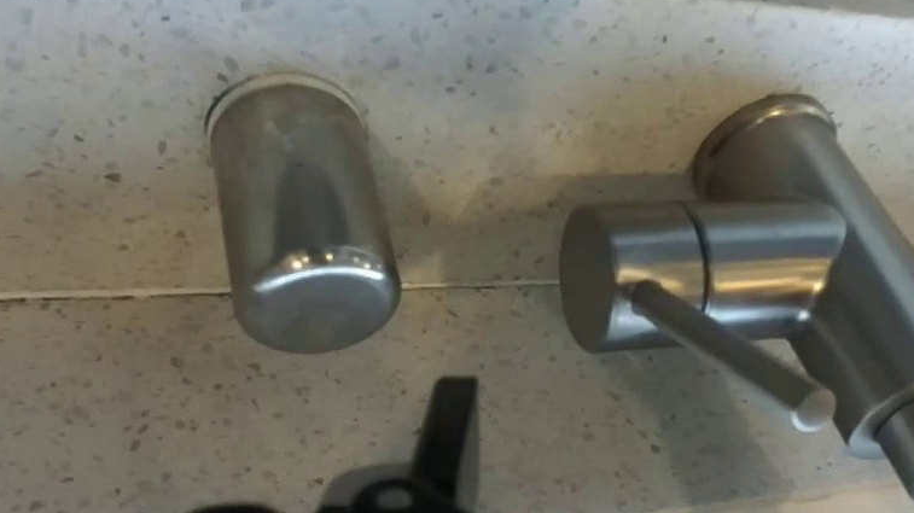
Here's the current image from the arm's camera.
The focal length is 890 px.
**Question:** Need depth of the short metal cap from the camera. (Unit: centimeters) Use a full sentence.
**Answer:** The photo places the short metal cap at a depth of 22.0 centimeters.

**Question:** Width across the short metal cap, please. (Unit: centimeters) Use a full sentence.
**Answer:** The estimated width of the short metal cap is 4.1 centimeters.

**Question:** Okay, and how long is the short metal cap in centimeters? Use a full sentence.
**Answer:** The span of the short metal cap along its longest direction is 7.9 centimeters.

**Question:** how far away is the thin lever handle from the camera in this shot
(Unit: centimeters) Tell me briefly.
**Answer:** The thin lever handle sits 20.7 centimeters from the camera.

